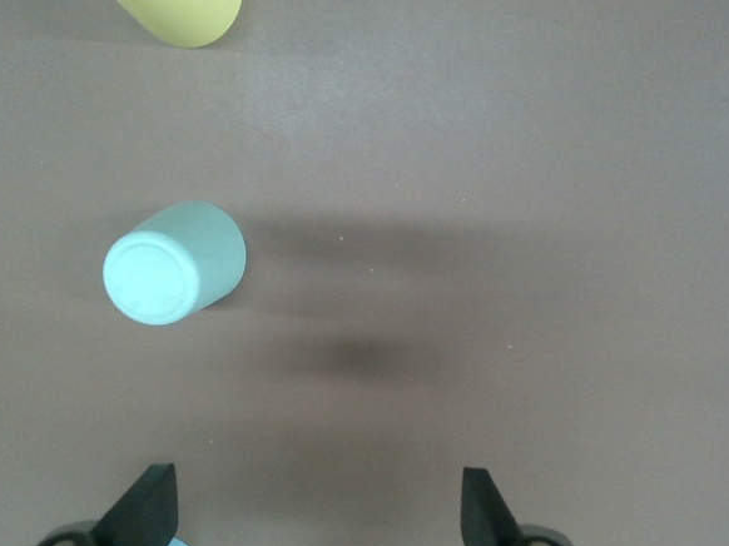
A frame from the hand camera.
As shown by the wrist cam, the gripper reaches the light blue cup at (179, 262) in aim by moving up.
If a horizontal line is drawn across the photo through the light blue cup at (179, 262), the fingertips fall below it.
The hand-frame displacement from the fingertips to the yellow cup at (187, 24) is 3.4 inches to the left, 8.2 inches up and 5.6 inches forward.
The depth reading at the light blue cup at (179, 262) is 10.7 inches.
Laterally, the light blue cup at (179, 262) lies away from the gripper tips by 3.4 inches to the left.
